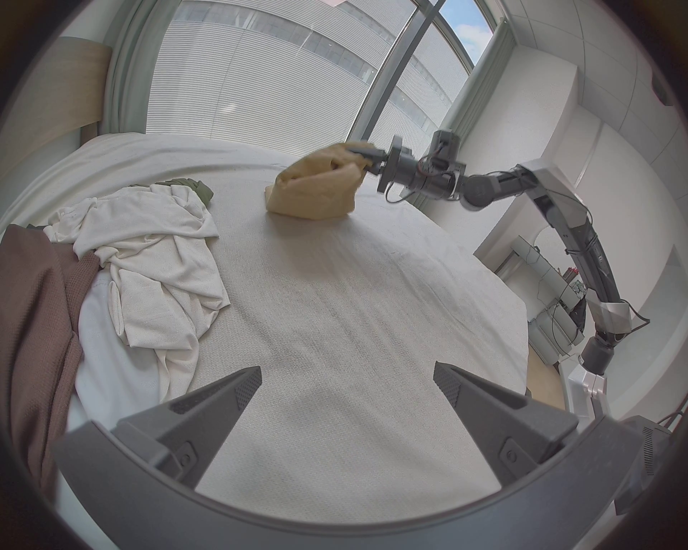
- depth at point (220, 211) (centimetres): 27.6
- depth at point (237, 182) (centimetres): 37.9
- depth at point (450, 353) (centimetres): 25.8
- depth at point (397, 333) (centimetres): 24.8
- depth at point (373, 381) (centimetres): 17.9
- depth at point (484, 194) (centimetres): 25.7
